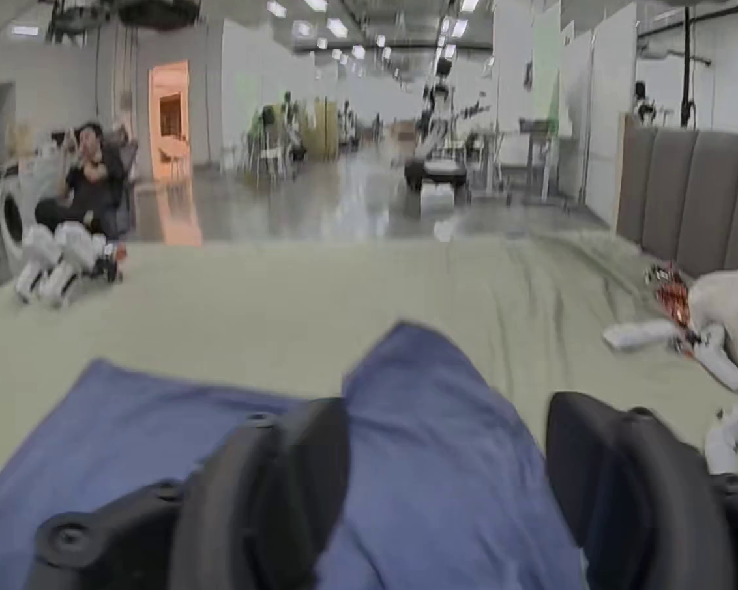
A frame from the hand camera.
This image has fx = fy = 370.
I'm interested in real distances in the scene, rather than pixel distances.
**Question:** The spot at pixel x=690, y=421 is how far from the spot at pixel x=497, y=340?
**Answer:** ~315 millimetres

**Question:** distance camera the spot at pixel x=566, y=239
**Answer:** ~920 millimetres

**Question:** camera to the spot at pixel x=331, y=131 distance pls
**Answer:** ~6432 millimetres

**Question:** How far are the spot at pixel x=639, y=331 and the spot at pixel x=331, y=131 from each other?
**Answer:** ~6790 millimetres

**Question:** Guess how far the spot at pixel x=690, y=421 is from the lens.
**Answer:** ~327 millimetres

